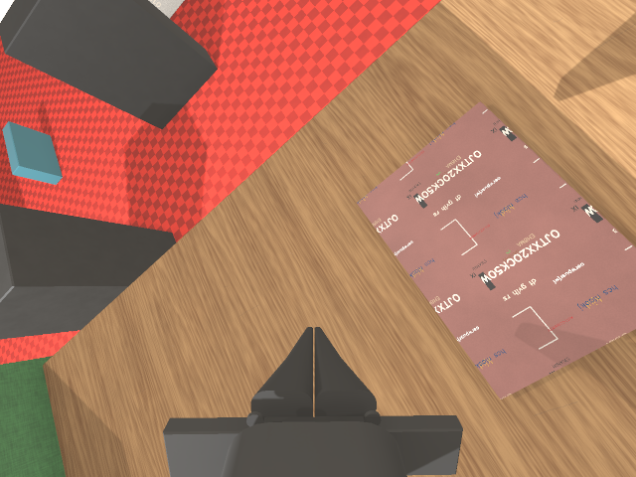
<question>How much distance separates the camera from the book at (506,251)? Report lengths in metres. Round it. Return JSON.</question>
<answer>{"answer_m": 0.23}</answer>
<question>dist the book at (506,251) to the spot at pixel (459,374)? Report lengths in metres. Round it. Return JSON.</question>
<answer>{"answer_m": 0.09}</answer>
<question>how far away is the spot at pixel (459,374) from the camera in this shot
Report lengths in metres. Round it. Return JSON.</question>
<answer>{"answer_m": 0.24}</answer>
<question>What is the depth value of the spot at pixel (464,277)? Report lengths in metres. Round it. Return JSON.</question>
<answer>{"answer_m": 0.24}</answer>
<question>How far from the camera would you say the spot at pixel (436,212) is? Report lengths in metres. Round it. Return JSON.</question>
<answer>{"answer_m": 0.25}</answer>
<question>what is distance of the spot at pixel (533,143) to the camera
Report lengths in metres. Round it. Return JSON.</question>
<answer>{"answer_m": 0.24}</answer>
<question>How far does the spot at pixel (143,344) lie from the point of view of this shot? Report lengths in metres. Round it. Return JSON.</question>
<answer>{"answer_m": 0.39}</answer>
<question>please estimate depth for the spot at pixel (144,210)
Report lengths in metres. Round it. Return JSON.</question>
<answer>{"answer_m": 1.85}</answer>
